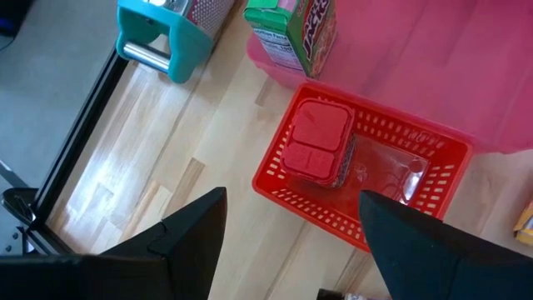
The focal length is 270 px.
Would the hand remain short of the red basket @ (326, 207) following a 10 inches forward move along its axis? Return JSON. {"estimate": false}
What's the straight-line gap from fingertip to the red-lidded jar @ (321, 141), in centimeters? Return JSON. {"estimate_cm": 11.0}
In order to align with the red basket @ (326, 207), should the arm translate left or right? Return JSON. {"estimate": "right"}
